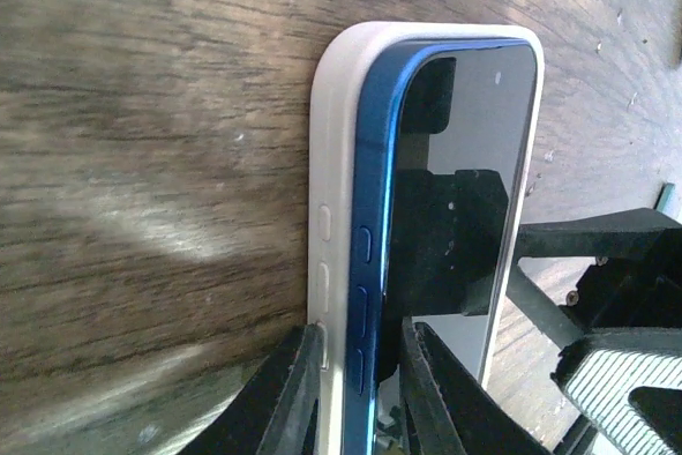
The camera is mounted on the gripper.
[request] For the blue-edged phone at 448,106 to be deleted by the crop, which half of the frame should be trimmed off, right or left?
[reply] right
[request] Pushing the blue-edged phone at 448,106 from its left side in the image, would it travel toward the middle or the edge of the photo?
[reply] the edge
